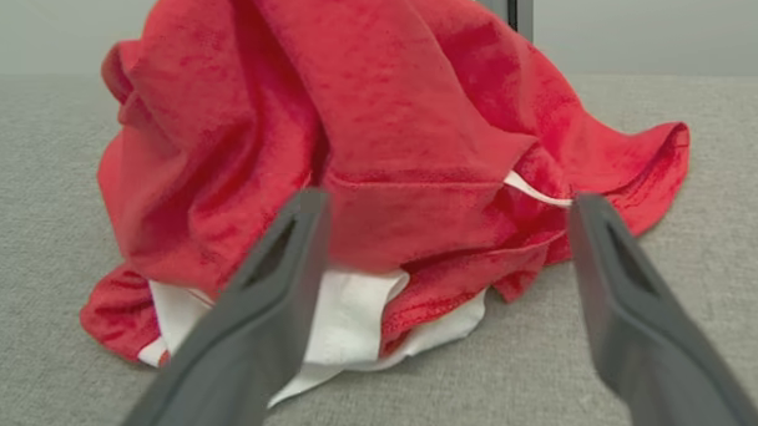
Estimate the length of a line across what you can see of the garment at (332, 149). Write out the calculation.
Real span: about 22.4 cm
Edge pixels: (119, 131), (681, 179)
Span in pixels = sqrt((681 - 119)^2 + (179 - 131)^2) = 564 px
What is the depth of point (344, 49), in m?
0.17
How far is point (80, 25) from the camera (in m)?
0.80
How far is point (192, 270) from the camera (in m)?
0.18
